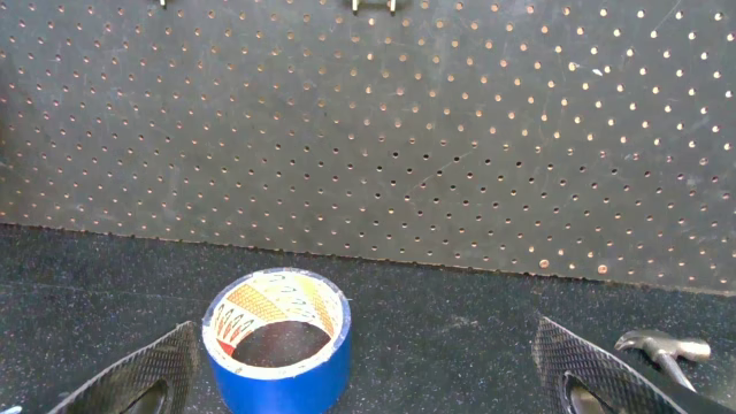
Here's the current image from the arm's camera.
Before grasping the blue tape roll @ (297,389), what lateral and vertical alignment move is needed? Left 1.5 inches, down 4.3 inches.
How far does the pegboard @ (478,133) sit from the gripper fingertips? 9.5 inches.
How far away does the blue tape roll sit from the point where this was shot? 8.1 inches.
